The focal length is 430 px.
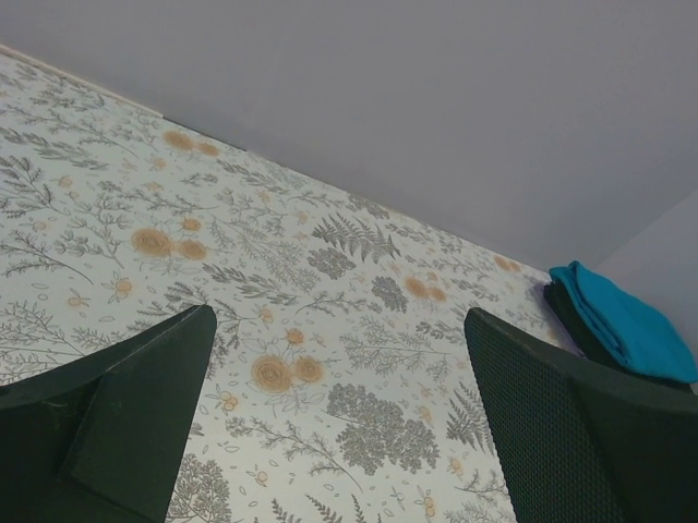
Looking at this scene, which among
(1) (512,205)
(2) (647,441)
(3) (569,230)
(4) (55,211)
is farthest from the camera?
(3) (569,230)

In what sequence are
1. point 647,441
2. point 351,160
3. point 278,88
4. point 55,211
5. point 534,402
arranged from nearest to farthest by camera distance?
1. point 647,441
2. point 534,402
3. point 55,211
4. point 278,88
5. point 351,160

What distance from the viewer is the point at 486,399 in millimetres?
128

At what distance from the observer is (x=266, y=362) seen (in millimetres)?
408

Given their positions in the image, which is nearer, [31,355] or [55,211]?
[31,355]

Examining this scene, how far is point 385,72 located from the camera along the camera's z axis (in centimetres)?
61.0

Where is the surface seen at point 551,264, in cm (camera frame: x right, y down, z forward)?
(47.0, -0.3, 94.9)

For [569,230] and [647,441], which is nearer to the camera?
[647,441]

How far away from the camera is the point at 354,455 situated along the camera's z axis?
0.387 meters

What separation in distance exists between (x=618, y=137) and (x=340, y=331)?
0.613 m

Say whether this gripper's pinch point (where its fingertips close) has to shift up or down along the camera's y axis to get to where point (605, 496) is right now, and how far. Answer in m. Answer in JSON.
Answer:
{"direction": "down", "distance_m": 0.021}

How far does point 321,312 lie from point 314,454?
0.164 meters

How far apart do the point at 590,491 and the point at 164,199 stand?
490mm

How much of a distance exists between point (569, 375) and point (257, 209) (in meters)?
0.507

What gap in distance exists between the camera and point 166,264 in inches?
16.73

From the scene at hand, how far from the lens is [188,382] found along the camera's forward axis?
0.127 m

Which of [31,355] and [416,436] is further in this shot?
[416,436]

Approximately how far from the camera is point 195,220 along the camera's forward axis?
0.487 meters

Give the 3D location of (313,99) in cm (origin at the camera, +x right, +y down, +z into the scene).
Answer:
(-4.0, -24.4, 62.9)

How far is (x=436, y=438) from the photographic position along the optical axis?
1.471 ft

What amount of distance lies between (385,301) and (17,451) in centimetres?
51.3

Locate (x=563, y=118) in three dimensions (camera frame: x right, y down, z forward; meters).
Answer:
(0.363, -0.240, 0.690)

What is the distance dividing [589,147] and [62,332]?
2.652 ft

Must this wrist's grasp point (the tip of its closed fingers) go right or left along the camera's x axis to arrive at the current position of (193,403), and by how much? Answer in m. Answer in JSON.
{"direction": "left", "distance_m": 0.044}

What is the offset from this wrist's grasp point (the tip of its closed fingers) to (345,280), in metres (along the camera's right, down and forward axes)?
(0.007, 0.001, 0.401)

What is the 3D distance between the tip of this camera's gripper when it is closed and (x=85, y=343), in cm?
27.5

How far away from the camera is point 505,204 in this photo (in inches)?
31.79
